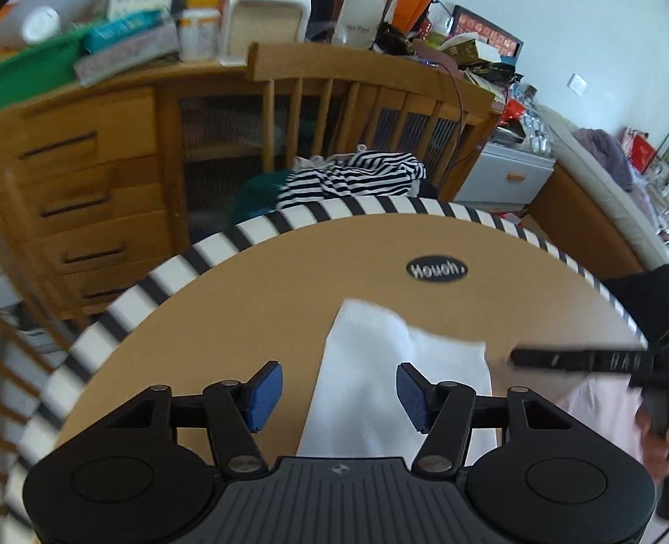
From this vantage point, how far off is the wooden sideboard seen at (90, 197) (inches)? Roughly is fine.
19 inches.
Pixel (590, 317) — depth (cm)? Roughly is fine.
35 centimetres.
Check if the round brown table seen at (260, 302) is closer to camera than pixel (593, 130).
Yes.
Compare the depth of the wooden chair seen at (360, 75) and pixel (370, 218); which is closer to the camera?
Pixel (370, 218).
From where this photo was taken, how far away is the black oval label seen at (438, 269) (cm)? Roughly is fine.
32 centimetres.
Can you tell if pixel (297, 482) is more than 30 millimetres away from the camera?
Yes.
